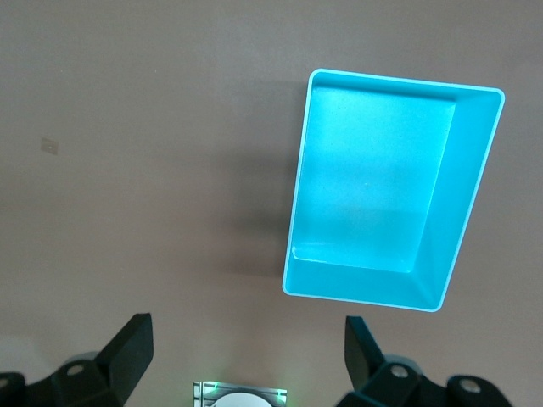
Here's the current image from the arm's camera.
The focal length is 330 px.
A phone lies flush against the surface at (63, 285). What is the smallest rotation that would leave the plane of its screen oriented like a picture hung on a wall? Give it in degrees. 90
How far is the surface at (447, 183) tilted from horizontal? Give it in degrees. 86
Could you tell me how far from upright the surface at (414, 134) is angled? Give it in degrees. 89
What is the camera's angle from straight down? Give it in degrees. 18
